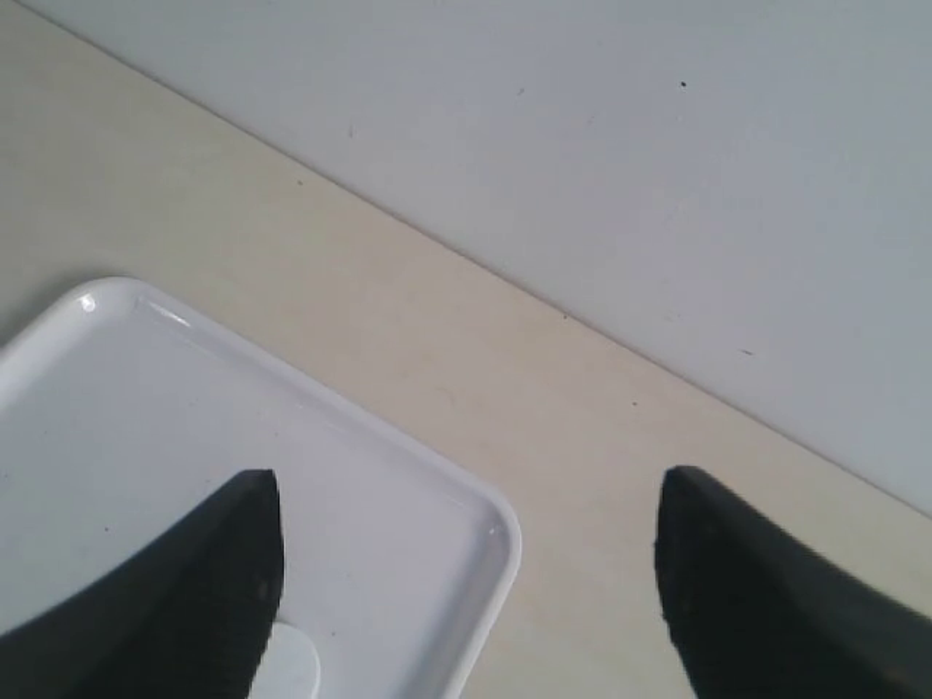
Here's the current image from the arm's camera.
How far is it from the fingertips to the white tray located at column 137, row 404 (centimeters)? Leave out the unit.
28
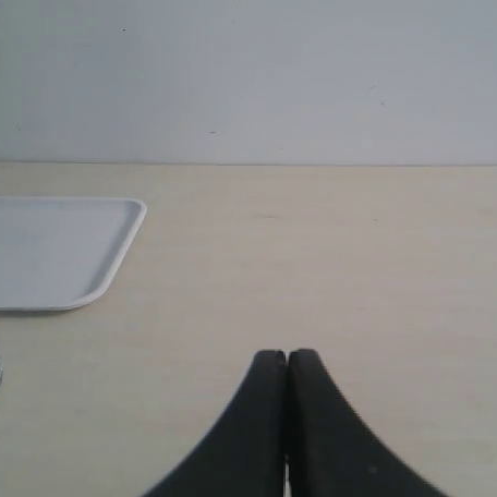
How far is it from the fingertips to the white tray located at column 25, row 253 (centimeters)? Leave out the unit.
44
